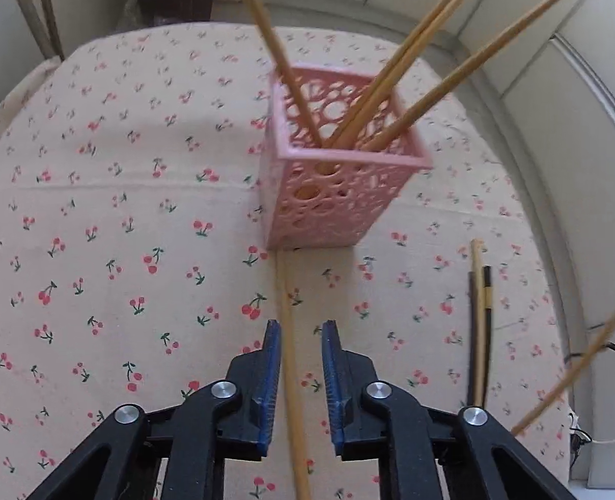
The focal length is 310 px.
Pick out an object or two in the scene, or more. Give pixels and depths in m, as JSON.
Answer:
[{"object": "pink perforated holder", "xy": [344, 176], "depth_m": 0.147}, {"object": "bamboo chopstick", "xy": [296, 410], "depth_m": 0.177}]

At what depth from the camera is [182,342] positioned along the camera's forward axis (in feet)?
0.58

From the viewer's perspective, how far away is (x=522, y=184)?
76.2 cm

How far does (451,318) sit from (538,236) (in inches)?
27.95

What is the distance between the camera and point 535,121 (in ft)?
2.17

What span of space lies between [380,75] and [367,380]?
0.16 metres

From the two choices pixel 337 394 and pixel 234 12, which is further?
pixel 234 12

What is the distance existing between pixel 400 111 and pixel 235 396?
6.19 inches

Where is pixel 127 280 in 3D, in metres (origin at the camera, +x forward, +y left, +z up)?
(0.182, 0.118, -0.020)

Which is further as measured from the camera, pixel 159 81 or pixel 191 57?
pixel 191 57

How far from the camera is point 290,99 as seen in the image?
172mm

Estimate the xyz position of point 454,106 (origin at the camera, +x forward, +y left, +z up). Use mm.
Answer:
(337, -187, 182)

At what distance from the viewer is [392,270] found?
23.1cm

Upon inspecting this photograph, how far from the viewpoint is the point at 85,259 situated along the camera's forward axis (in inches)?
7.01

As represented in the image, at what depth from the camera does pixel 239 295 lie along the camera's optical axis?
0.20 meters

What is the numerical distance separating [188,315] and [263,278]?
0.06 meters

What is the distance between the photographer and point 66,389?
14.1cm

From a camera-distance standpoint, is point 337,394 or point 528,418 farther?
point 528,418
